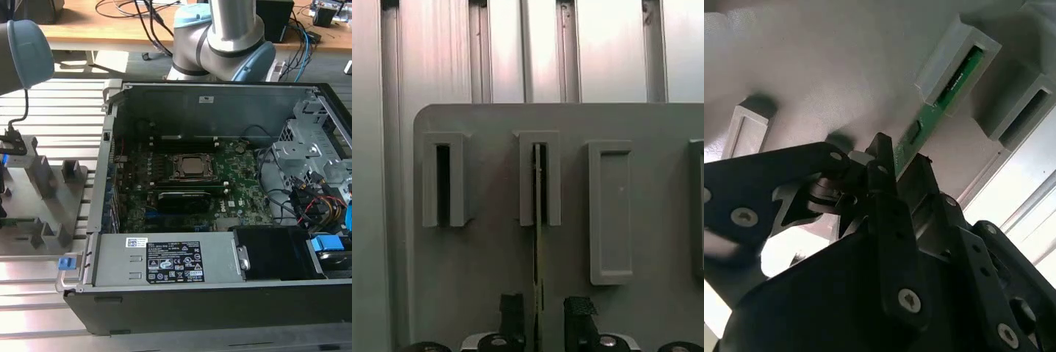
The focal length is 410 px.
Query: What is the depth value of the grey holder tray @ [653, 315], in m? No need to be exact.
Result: 0.18 meters
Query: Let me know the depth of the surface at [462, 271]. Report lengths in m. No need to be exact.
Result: 0.17 meters
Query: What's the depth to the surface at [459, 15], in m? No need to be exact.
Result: 0.18 meters
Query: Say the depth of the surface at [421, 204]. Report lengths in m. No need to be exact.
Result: 0.17 meters
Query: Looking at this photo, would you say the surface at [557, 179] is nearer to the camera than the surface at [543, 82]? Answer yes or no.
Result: yes
